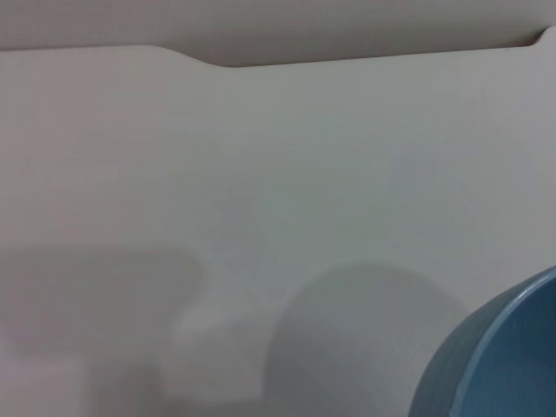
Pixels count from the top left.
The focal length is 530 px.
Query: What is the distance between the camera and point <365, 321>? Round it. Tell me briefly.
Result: Approximately 12 in.
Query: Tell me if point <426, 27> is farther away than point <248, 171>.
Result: Yes
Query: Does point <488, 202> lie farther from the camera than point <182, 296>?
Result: Yes
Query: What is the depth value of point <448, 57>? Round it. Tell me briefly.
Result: 17 in, roughly.
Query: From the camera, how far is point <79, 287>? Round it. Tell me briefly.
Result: Looks like 10 in.
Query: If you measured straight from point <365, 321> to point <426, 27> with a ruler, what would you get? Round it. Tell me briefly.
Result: 11 in or so.
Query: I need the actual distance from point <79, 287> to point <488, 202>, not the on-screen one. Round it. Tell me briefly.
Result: approx 11 in
